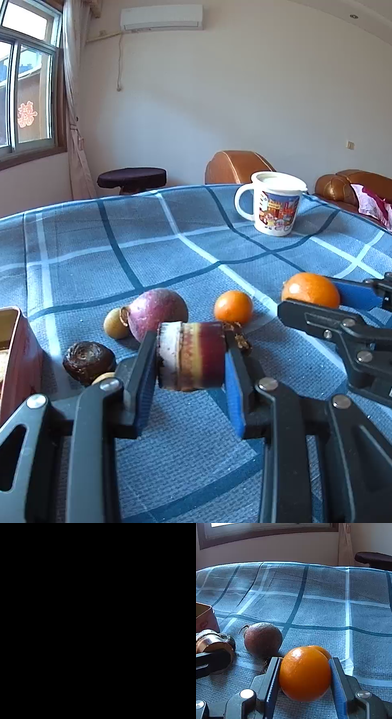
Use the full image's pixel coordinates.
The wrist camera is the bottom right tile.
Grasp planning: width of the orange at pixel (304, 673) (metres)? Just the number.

0.033

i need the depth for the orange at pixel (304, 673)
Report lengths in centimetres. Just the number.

9.7

